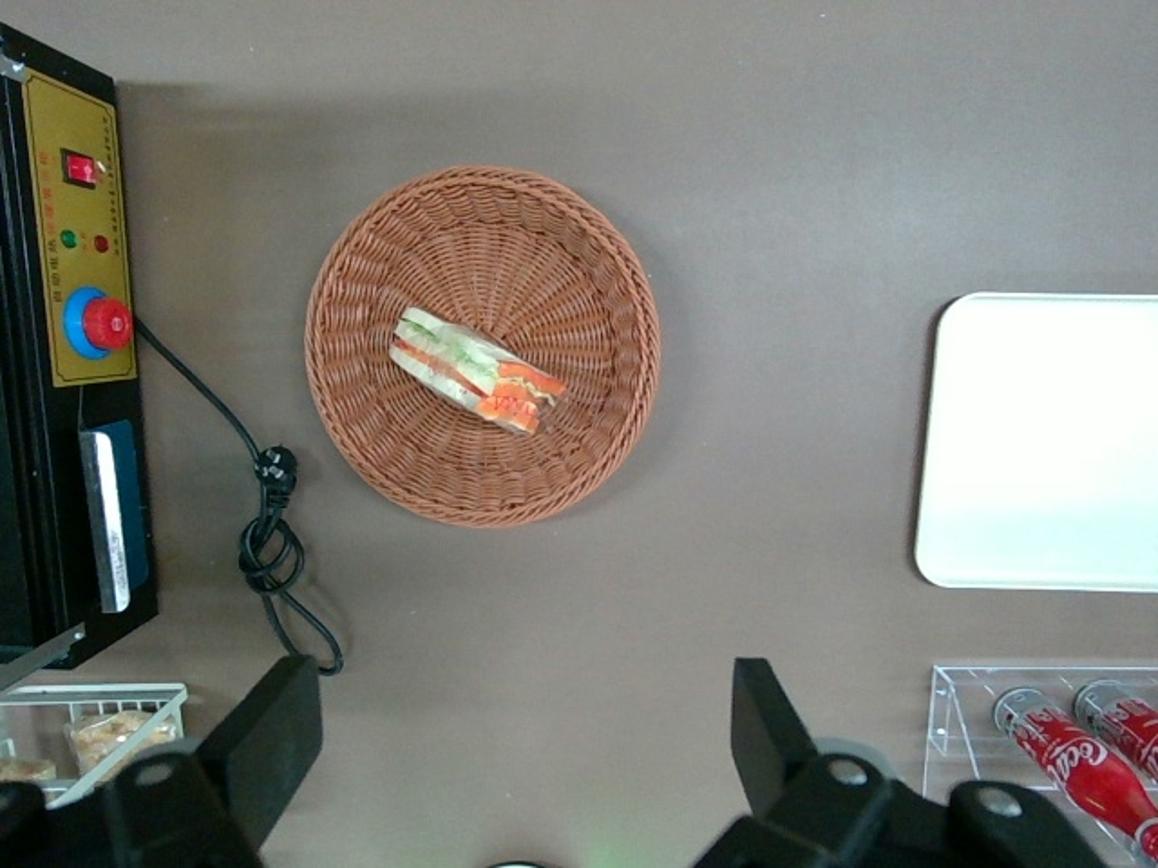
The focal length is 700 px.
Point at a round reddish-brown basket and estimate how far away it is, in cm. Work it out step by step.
Position in the image: (543, 255)
Edge pixels: (482, 169), (482, 527)
Size in pixels = 527 − 169 = 358 px
Real size ≈ 29.2 cm
Depth = focal length × real size / size in pixels = 700 × 29.2 / 358 = 57.1 cm
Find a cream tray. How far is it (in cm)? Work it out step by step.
Position in the image: (1052, 443)
Edge pixels: (1034, 589), (1039, 296)
Size in pixels = √((1039 − 1034)² + (589 − 296)²) = 293 px
Real size ≈ 26.6 cm
Depth = focal length × real size / size in pixels = 700 × 26.6 / 293 = 63.5 cm
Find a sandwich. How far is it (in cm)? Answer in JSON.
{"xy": [474, 369], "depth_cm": 51.7}
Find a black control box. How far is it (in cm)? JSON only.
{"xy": [75, 324], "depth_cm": 54.7}
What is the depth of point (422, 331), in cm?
57.4
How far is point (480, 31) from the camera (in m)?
0.584
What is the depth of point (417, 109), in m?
0.596
